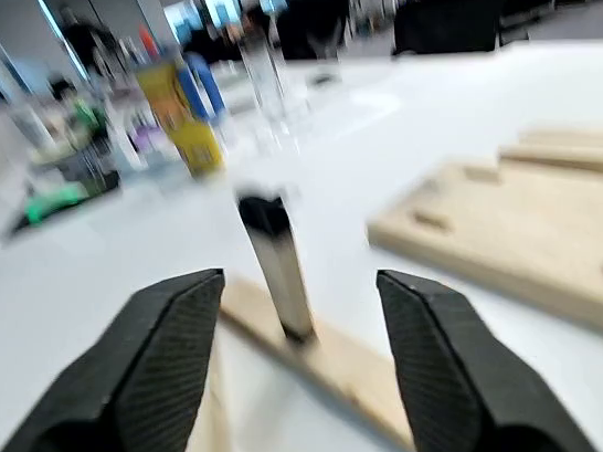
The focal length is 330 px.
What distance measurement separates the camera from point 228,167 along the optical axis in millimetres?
628

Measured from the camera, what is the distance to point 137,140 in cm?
77.4

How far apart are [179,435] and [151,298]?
2.9 cm

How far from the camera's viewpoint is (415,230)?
0.274m

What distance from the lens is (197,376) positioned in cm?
7.7

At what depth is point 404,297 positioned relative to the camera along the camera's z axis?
79 mm

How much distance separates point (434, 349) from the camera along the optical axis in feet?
0.204

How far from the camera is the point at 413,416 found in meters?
0.073

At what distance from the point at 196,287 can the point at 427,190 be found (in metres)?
0.288

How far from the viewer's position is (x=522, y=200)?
0.900ft

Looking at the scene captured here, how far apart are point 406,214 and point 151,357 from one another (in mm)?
270

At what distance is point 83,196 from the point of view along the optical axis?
698 millimetres

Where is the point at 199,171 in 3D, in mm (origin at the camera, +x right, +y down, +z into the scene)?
(-193, -101, 641)

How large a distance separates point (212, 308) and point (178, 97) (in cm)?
56.0

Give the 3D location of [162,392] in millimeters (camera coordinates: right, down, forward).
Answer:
(-26, 32, 61)

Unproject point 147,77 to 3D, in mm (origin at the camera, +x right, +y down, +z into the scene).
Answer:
(-243, -232, 548)

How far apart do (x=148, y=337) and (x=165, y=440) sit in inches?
0.83

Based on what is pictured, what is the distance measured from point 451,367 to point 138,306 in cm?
6.1
